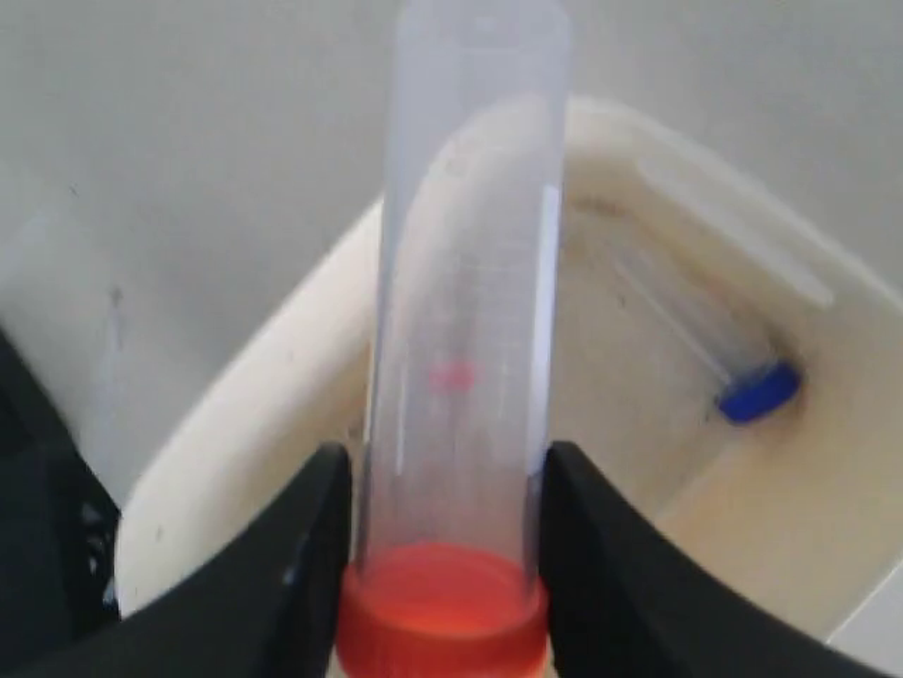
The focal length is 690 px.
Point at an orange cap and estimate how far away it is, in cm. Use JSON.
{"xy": [431, 610], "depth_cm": 8.7}
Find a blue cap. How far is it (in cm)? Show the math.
Location: (754, 396)
Endpoints: (751, 375), (771, 412)
Size in pixels = sqrt((771 - 751)^2 + (412 - 375)^2) = 42 px
Real size: about 1.8 cm
Depth = focal length * real size / size in pixels = 690 * 1.8 / 42 = 29.6 cm
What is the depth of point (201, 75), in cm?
40.8
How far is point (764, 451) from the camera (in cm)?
31.7
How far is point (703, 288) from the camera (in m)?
0.328
